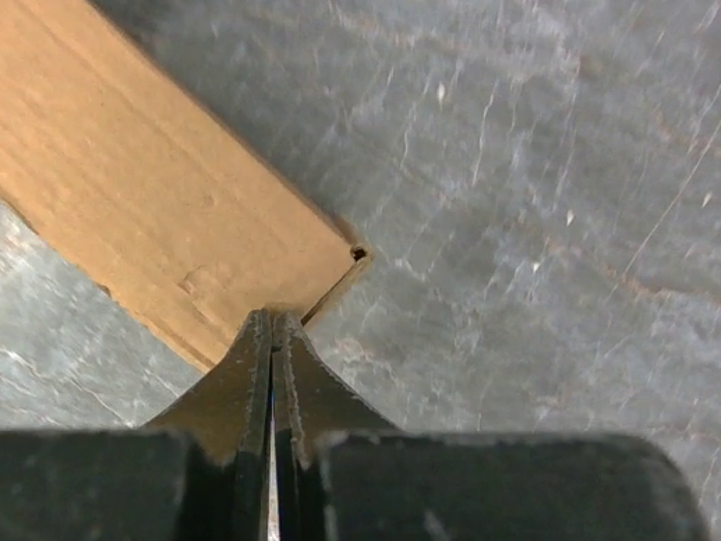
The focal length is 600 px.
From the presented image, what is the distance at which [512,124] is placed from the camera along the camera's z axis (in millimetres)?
250

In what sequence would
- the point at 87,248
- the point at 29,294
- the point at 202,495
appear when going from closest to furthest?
1. the point at 202,495
2. the point at 87,248
3. the point at 29,294

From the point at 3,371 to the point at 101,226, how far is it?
0.132 meters

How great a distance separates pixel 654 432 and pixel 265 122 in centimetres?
20.9

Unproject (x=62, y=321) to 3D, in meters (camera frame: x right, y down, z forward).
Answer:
(-0.120, 0.021, 0.230)

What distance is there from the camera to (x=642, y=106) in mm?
257

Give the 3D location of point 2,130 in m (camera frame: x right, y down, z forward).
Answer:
(-0.086, -0.034, 0.133)

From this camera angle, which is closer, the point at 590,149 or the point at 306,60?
the point at 306,60

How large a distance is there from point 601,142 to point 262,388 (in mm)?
208

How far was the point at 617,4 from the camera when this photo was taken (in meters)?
0.251

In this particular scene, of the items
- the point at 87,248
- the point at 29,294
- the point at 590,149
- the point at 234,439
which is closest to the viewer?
the point at 234,439

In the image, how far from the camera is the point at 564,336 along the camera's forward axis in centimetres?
26.4

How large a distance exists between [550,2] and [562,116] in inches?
1.77

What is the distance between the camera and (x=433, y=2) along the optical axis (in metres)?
0.239

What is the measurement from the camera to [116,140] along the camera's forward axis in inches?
5.43

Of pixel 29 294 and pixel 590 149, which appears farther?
pixel 590 149

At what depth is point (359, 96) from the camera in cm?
23.8

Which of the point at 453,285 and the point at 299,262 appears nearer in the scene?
the point at 299,262

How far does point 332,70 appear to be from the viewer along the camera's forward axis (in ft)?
0.773

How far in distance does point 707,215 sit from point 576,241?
5.6 centimetres

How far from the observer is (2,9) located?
13.1cm

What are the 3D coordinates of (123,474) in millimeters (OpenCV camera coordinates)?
(-13, 11, 31)

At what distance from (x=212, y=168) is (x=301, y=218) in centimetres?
2.5
